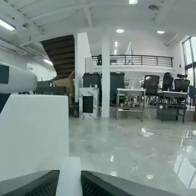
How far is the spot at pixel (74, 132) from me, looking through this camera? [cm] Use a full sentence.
In camera coordinates, the spot at pixel (74, 132) has a depth of 177.3 cm.
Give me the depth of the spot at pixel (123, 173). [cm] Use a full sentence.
In this image, the depth of the spot at pixel (123, 173) is roughly 80.8 cm.
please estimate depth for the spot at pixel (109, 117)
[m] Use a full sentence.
The spot at pixel (109, 117) is at a depth of 3.156 m.
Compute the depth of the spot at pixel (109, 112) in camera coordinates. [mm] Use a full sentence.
The spot at pixel (109, 112) lies at roughly 3391 mm from the camera.
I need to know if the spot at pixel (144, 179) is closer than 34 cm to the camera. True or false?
False.
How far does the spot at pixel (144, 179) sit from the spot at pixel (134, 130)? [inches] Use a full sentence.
distance from the spot at pixel (134, 130) to the spot at pixel (144, 179) is roughly 52.3 in
